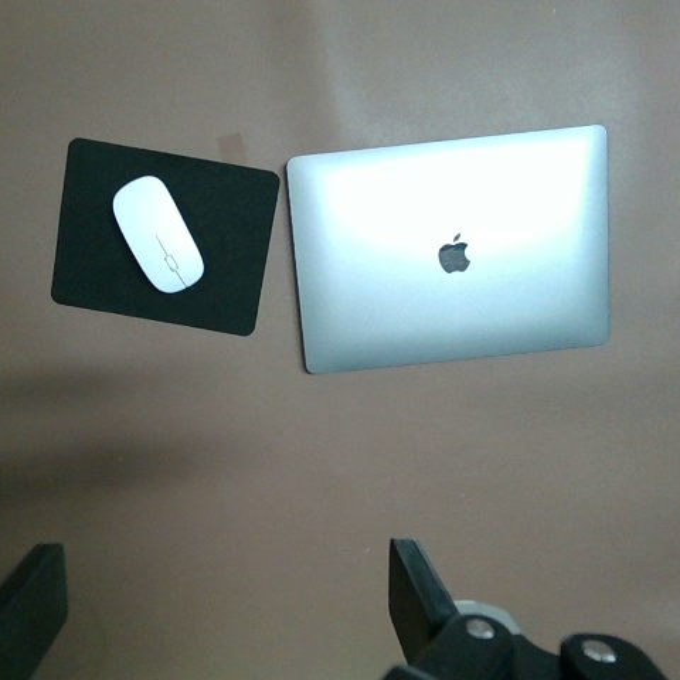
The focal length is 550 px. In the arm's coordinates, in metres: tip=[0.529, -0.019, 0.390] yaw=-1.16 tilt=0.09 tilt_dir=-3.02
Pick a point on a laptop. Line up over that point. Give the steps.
Laptop: pixel (445, 251)
Spot straight below the gripper: (265, 339)
Offset right in the picture ≈ 0.174 m
Offset up in the picture ≈ 0.084 m
Picture right, in the arm's axes = (cos(yaw), sin(yaw)) = (cos(-1.16), sin(-1.16)) = (0.399, -0.917)
Picture up, in the arm's axes = (-sin(yaw), cos(yaw)) = (0.917, 0.399)
Move = offset right × picture right + offset up × picture up = 0.174 × (0.399, -0.917) + 0.084 × (0.917, 0.399) = (0.146, -0.126) m
Target = tip + move = (0.529, -0.019) + (0.146, -0.126) = (0.675, -0.145) m
Distance to move = √(0.146² + (-0.126)²) = 0.193 m
Lined up already (within 0.02 m)? 0.193 ≥ 0.02, so no
